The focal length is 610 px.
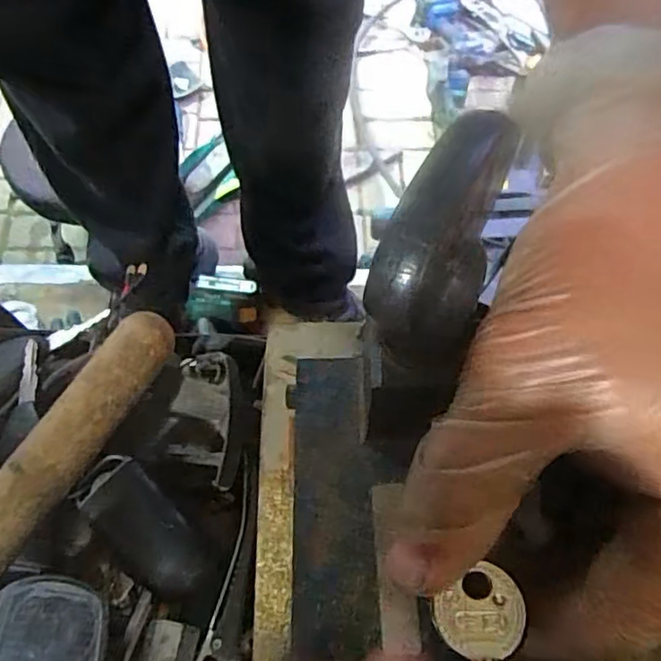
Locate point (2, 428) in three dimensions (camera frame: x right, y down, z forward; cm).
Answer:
(-14.2, 4.3, 25.7)

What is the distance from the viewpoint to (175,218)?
79.1cm

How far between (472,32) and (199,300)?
125.4 centimetres

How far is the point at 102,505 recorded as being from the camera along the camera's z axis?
0.753 feet

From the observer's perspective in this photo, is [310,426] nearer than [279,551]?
Yes

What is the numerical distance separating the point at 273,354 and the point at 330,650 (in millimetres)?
126

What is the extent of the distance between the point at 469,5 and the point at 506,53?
7.77 inches

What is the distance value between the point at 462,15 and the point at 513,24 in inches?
5.42

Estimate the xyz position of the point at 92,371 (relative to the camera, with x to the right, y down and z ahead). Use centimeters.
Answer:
(-9.2, 1.6, 23.2)

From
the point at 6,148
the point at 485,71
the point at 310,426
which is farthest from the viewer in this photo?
the point at 485,71

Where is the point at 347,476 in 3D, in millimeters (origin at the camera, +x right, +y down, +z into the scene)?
(5, 43, 176)

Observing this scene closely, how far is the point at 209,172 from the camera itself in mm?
1296

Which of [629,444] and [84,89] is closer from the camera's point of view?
[629,444]

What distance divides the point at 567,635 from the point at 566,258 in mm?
84

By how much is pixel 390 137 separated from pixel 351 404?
4.649ft

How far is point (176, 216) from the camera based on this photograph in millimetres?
791

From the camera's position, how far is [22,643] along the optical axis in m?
0.185

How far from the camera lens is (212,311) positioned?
0.852 m

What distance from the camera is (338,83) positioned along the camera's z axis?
652mm

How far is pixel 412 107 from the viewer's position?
1.710 m

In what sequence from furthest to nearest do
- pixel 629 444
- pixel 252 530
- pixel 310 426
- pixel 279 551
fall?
pixel 252 530 > pixel 279 551 > pixel 310 426 > pixel 629 444

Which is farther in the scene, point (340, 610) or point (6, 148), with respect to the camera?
point (6, 148)

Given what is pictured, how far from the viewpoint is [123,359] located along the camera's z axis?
0.234m
